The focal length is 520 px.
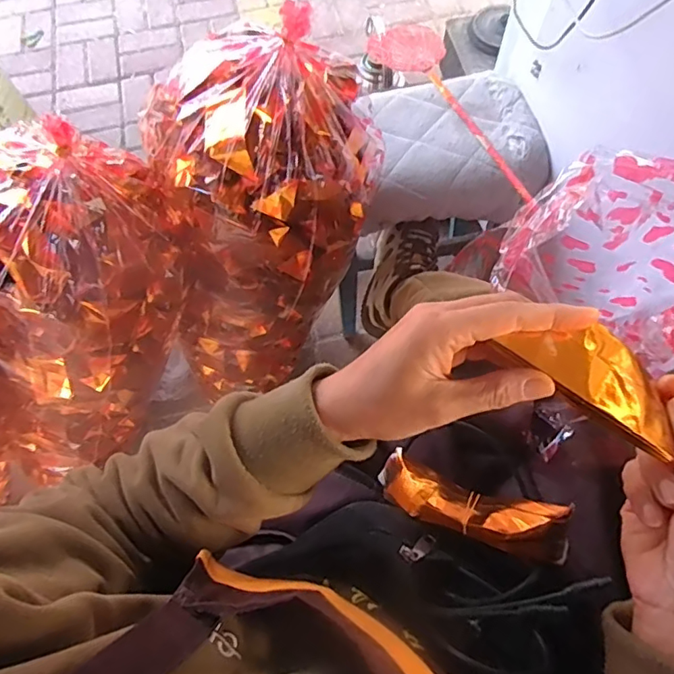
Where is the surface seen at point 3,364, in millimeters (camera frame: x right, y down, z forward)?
(-459, 38, 722)

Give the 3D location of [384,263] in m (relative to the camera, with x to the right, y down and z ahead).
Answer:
(0.083, -0.127, 0.909)

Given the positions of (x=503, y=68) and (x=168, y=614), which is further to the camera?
(x=503, y=68)

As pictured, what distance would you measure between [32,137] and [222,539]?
21.00 inches

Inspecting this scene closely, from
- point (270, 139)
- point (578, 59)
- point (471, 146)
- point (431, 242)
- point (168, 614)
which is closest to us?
point (168, 614)

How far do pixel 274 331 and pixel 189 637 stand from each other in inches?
22.71

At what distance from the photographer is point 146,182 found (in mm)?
660

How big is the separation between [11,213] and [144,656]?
1.667 feet

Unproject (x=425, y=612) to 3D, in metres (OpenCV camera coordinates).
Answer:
(0.062, 0.195, 0.370)

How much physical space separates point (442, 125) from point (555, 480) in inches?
23.20

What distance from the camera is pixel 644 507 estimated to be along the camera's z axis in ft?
0.919

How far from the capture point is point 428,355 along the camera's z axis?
276 millimetres

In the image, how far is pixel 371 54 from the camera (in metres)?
0.982

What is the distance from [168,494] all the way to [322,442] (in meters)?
0.116

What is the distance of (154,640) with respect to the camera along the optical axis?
0.226m

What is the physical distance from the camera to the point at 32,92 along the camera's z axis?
58.56 inches

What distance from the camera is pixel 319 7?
1.503 metres

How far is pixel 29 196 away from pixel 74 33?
133.4 cm

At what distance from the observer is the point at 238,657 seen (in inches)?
9.95

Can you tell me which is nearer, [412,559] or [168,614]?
[168,614]

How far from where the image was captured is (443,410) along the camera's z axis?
28.1cm

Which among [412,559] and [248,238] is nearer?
[412,559]

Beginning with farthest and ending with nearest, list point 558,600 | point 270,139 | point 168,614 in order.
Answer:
point 270,139 > point 558,600 > point 168,614
